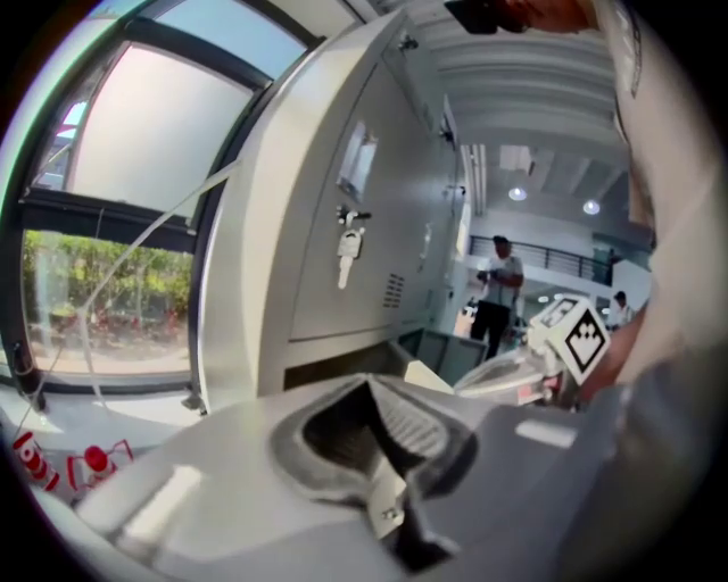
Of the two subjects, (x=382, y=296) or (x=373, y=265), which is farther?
(x=382, y=296)

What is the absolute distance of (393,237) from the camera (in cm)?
27.6

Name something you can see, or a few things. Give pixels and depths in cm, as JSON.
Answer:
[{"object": "lockers", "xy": [330, 135], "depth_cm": 13.5}, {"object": "key", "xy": [349, 243], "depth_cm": 15.3}]

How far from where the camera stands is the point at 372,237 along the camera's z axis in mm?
229

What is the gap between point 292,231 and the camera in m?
0.136

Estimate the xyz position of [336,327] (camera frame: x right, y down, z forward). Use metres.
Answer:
(-0.035, 0.045, 0.208)

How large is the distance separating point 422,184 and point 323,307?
346 millimetres

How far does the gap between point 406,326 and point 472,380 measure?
0.242m

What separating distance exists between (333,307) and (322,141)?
176 mm

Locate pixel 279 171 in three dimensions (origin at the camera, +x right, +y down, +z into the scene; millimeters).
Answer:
(-89, -127, 146)

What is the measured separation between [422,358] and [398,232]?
501 mm

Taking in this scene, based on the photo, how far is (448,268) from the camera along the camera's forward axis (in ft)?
2.240

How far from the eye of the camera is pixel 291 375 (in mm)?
175

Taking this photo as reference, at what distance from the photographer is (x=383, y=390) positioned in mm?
86

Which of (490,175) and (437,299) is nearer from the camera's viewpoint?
(437,299)

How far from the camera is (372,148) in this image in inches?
7.29

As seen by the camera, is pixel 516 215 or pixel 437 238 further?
pixel 516 215

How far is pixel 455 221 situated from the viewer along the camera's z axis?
707mm
